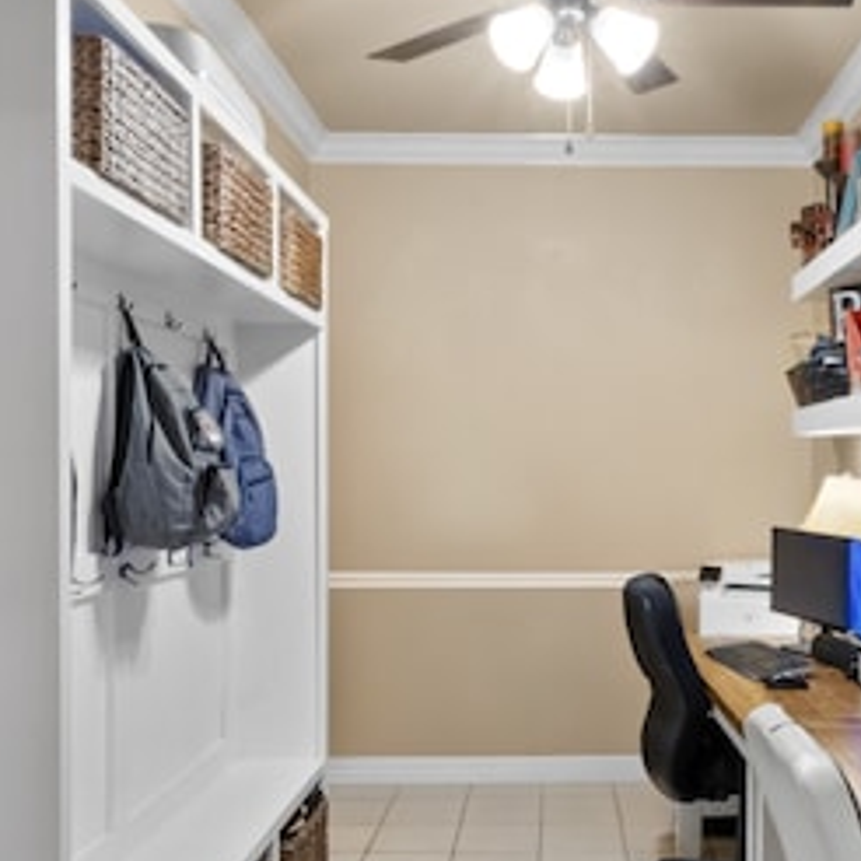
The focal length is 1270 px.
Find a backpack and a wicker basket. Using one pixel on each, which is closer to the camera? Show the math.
Backpack: at (162, 460), depth ≈ 244.9 cm
Wicker basket: at (127, 124), depth ≈ 197.8 cm
Comparison: 197.8 < 244.9
Closer to the camera: wicker basket
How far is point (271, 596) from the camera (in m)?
3.349
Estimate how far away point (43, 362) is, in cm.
172.6
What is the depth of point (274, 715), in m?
3.319
